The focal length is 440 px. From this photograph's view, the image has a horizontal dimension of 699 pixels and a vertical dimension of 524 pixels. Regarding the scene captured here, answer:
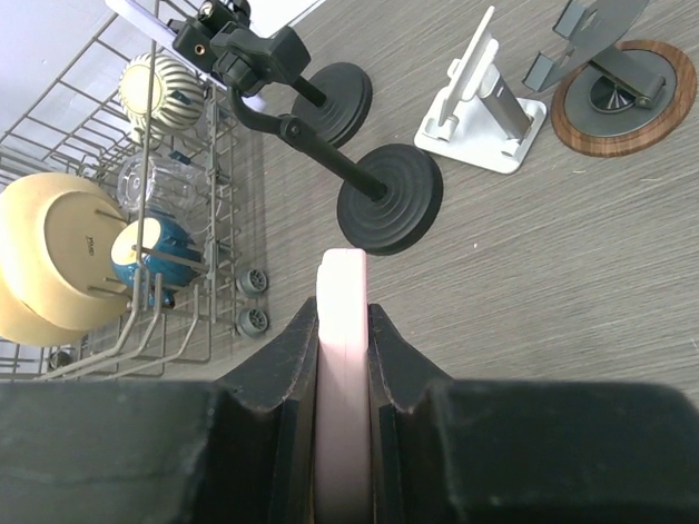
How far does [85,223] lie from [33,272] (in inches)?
3.61

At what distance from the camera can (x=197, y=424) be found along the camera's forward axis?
3.4 cm

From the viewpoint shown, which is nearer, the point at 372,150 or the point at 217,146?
the point at 372,150

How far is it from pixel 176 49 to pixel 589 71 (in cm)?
32.9

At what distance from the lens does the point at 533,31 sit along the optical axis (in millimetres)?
384

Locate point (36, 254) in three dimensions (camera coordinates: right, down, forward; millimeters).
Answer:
(-327, -8, 453)

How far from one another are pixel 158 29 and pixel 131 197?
194mm

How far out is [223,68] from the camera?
0.268 metres

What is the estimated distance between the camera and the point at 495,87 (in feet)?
0.971

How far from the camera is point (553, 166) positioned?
0.342m

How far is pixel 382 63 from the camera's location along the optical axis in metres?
0.485

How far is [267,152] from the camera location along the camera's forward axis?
0.564 metres

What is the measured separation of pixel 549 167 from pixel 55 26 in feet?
2.219

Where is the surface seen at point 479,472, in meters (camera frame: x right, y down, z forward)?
(0.009, 0.015, 0.030)

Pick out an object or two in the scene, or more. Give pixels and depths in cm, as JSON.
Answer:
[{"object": "pink phone", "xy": [342, 280], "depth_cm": 11.4}, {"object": "black clamp stand", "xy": [390, 199], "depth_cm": 40.4}, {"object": "counter", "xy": [573, 298], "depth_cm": 30.8}]

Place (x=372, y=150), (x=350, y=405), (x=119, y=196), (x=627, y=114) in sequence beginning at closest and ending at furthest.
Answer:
1. (x=350, y=405)
2. (x=627, y=114)
3. (x=372, y=150)
4. (x=119, y=196)

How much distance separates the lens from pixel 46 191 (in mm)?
488

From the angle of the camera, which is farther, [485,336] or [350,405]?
[485,336]
